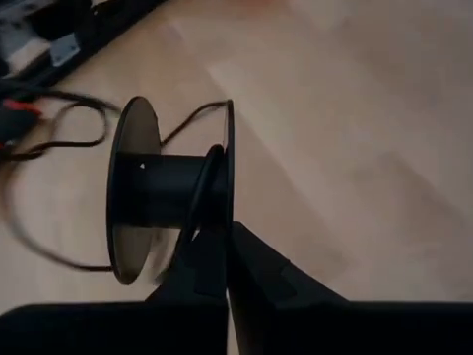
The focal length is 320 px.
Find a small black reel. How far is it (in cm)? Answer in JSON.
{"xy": [170, 190], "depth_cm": 11.6}
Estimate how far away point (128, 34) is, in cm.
50.9
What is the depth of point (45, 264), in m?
0.38
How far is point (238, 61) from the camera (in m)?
0.39
